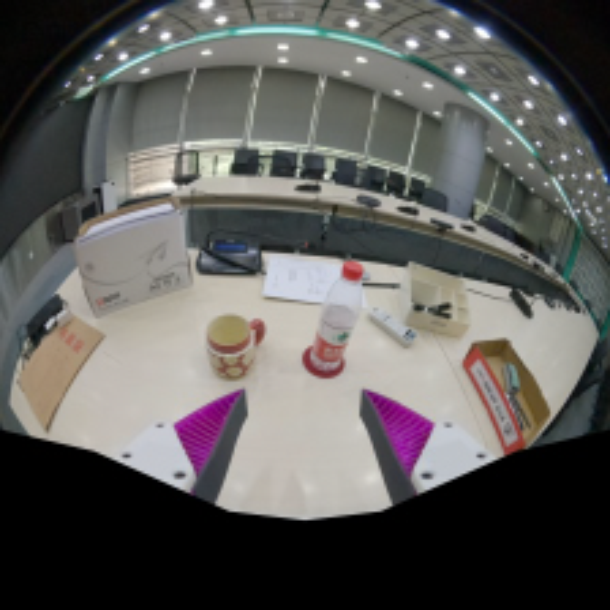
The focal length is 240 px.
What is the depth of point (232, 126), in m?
3.485
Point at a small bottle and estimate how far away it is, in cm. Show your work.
Location: (341, 309)
Edges: (322, 313), (353, 325)
Size in the image = sqrt((353 - 322)^2 + (325 - 313)^2) = 33 px
Real size: about 5.3 cm
Distance from the camera = focal length * real size / size in the image = 240 * 5.3 / 33 = 38.5 cm
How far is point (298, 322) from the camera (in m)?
0.568
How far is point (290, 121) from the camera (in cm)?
372.4
